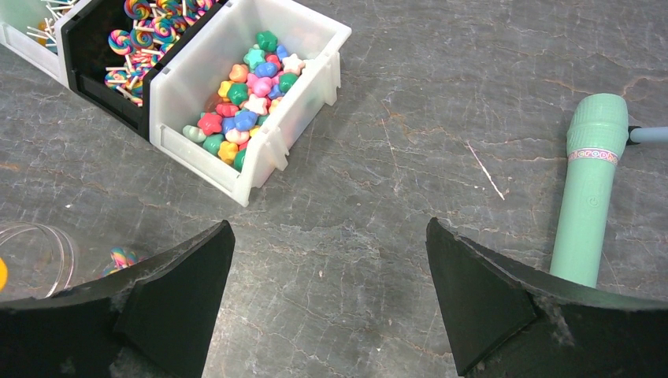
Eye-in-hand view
the black bin seen at x=87, y=51 → the white bin seen at x=303, y=118 length (centimetres): 23.3
viewer distance to the black bin seen at x=87, y=51 (centimetres): 34.4
depth to the white bin seen at x=303, y=118 (centimetres): 33.9
the spot at pixel x=354, y=38 depth (from camera) (centimetres): 39.8
